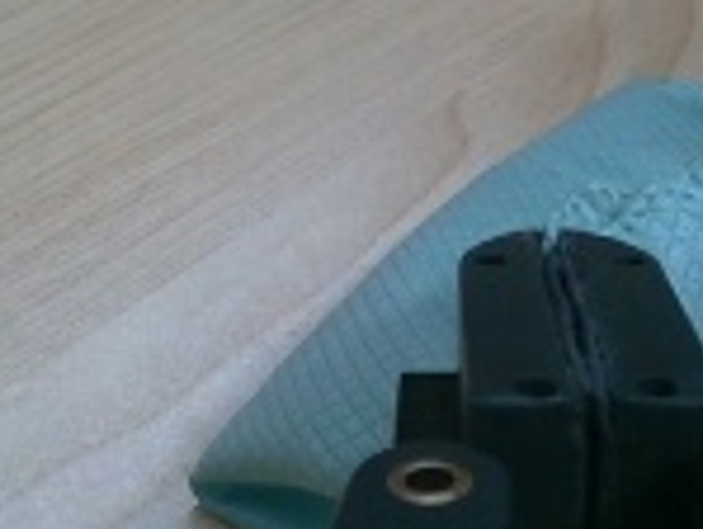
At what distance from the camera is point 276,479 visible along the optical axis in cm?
15.0

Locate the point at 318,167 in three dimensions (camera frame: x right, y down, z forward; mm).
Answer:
(-6, -20, 209)

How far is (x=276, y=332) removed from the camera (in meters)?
0.186

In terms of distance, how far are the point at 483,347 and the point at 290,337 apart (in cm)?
10.1

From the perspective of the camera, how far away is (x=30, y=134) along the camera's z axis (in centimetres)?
20.4

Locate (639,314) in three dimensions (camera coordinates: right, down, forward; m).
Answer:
(0.026, 0.005, 0.091)

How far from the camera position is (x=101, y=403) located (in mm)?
174

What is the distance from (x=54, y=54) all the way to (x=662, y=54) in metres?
0.140

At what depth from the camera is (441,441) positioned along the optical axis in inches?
3.03

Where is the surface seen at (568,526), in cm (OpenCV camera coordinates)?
(1.7, 2.0, 7.7)

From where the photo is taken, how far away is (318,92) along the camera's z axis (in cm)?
22.0

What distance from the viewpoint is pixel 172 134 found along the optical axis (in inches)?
8.22

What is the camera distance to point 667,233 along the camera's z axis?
5.12 inches

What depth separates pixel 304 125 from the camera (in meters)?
0.215

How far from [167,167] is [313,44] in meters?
0.048
